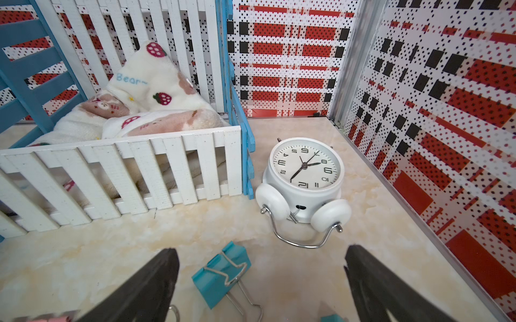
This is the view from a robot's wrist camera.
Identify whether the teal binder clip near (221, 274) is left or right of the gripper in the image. left
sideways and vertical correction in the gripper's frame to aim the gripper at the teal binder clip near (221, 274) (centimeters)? left by 3.6, down by 7.5
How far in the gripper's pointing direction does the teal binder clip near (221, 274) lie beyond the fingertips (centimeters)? 4.1
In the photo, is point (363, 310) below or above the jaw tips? below
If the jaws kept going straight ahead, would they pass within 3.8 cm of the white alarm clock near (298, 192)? no
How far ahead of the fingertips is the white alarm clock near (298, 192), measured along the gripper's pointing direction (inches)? 4.4
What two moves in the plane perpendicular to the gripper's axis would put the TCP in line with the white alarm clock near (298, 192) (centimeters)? right by 4.5, down by 4.2
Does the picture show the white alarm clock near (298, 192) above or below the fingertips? above
